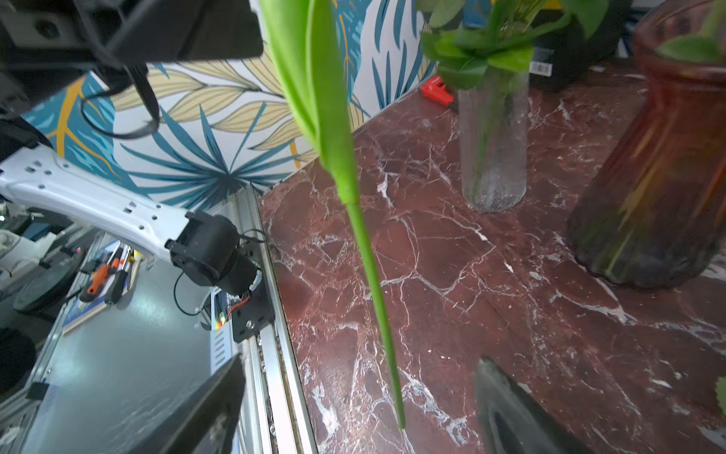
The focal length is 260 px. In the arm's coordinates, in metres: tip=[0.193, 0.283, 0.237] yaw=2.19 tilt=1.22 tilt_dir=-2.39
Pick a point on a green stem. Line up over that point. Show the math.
Green stem: pixel (399, 402)
Going straight down, the gripper lands at: (436, 434)
Offset right in the image ~ -0.032 m
Offset up in the image ~ 0.024 m
Image right, in the arm's axes = (cos(yaw), sin(yaw)) = (cos(2.19), sin(2.19)) = (-0.580, 0.814)
Image up, in the arm's axes = (-sin(yaw), cos(yaw)) = (-0.814, -0.580)
Move = offset right * image right + offset up * image up = -0.032 * (-0.580, 0.814) + 0.024 * (-0.814, -0.580) = (-0.001, -0.040) m
Goal = tip + move = (0.193, 0.283) + (-0.001, -0.040) = (0.192, 0.243) m
Distance to move = sqrt((-0.001)**2 + (-0.040)**2) = 0.040 m
Lined up to begin with (within 0.02 m)? 0.040 >= 0.02, so no
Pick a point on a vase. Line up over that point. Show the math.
Vase: pixel (492, 106)
Going straight down, the gripper lands at: (436, 434)
Offset right in the image ~ 0.125 m
Offset up in the image ~ 0.241 m
Image right, in the arm's axes = (cos(yaw), sin(yaw)) = (cos(2.19), sin(2.19)) = (-0.580, 0.814)
Image up, in the arm's axes = (-sin(yaw), cos(yaw)) = (-0.814, -0.580)
Move = offset right * image right + offset up * image up = 0.125 * (-0.580, 0.814) + 0.241 * (-0.814, -0.580) = (-0.269, -0.038) m
Goal = tip + move = (0.193, 0.283) + (-0.269, -0.038) = (-0.076, 0.245) m
Distance to move = sqrt((-0.269)**2 + (-0.038)**2) = 0.272 m
Lined up to begin with (within 0.02 m)? 0.272 >= 0.02, so no
